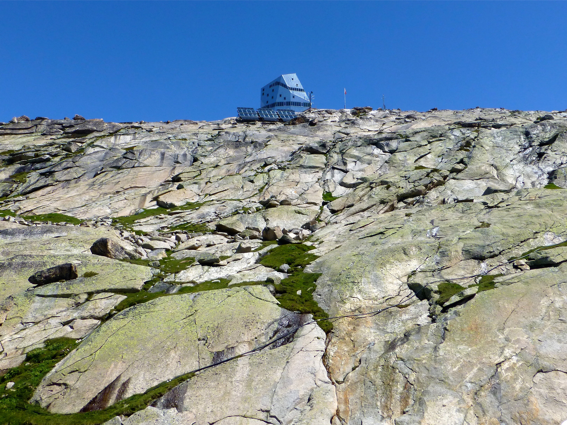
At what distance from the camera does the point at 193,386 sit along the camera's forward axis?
15.5 metres

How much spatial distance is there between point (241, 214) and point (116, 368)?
23.3m

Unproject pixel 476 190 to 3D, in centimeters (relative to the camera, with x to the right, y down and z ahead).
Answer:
(1695, -196, 3709)

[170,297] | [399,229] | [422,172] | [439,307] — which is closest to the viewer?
[439,307]

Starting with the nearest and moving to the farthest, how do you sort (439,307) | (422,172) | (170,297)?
1. (439,307)
2. (170,297)
3. (422,172)

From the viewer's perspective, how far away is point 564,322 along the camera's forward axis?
51.9ft

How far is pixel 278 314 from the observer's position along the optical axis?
19132 millimetres

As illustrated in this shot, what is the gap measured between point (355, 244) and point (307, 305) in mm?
7274

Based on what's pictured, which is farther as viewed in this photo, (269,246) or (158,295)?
(269,246)

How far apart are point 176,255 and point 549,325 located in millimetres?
22844

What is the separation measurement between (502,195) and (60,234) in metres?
34.0

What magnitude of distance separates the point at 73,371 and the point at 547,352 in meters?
18.0

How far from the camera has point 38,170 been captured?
58.0 meters

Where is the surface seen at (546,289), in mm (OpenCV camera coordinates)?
(10907, 3204, 17653)

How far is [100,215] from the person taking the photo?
43947mm

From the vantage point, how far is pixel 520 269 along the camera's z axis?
19883mm

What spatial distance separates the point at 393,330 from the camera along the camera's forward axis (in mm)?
17453

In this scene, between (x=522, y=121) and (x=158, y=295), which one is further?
(x=522, y=121)

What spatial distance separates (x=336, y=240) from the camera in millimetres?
28766

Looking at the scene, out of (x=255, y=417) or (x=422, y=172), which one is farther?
(x=422, y=172)

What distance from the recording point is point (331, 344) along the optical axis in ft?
56.4

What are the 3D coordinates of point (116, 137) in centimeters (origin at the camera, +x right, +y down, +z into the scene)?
(-2879, -1285, 6986)

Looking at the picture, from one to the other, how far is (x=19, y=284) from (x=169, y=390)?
13876 mm
